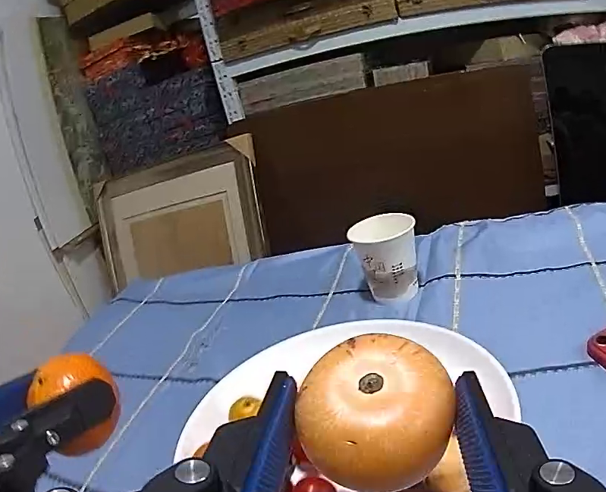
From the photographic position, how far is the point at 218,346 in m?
0.526

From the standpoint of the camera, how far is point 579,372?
318 mm

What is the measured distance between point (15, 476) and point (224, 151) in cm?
134.6

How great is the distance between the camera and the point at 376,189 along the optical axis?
1307mm

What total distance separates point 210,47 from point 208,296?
98.0cm

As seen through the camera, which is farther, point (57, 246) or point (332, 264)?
point (57, 246)

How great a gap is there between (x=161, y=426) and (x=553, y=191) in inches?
46.79

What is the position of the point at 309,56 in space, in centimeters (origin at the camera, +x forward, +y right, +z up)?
(128.8, 0.4, 55.2)

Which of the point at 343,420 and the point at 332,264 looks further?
the point at 332,264

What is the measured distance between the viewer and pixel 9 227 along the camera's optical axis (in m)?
1.313

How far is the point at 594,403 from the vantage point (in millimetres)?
284

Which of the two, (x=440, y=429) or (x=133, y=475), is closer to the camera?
(x=440, y=429)

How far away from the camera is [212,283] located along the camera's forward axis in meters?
0.691

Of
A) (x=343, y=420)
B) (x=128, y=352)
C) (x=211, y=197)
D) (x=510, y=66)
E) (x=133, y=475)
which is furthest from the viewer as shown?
(x=211, y=197)

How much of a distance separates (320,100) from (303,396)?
1276 millimetres

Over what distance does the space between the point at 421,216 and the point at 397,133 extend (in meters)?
0.244

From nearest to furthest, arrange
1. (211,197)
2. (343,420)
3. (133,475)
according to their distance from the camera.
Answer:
(343,420), (133,475), (211,197)

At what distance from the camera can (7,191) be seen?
4.303 feet

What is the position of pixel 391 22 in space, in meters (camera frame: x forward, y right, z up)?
(1.161, 0.223, 0.616)

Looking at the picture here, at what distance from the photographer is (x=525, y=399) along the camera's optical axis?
316 millimetres

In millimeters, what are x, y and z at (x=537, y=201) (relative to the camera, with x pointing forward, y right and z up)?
(1178, 645, 131)

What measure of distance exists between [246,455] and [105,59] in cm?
179.1

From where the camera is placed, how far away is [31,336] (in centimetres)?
134.6
